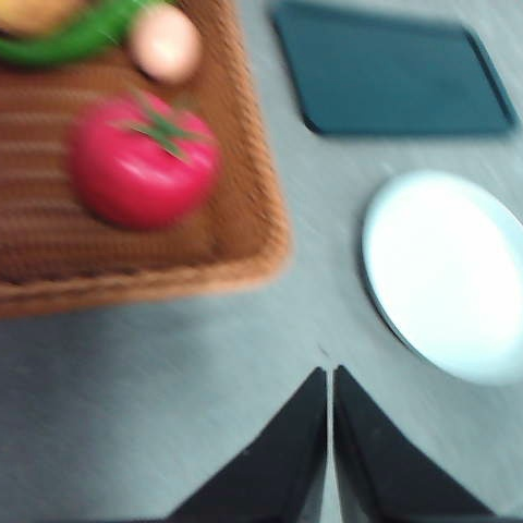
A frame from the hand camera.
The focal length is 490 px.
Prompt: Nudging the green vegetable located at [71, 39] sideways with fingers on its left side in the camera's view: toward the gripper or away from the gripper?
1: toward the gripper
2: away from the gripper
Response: 1

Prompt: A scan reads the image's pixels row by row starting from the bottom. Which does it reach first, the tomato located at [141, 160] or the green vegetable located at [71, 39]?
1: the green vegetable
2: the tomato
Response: 2

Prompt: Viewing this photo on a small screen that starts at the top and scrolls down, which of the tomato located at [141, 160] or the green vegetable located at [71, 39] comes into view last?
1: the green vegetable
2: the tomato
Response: 2

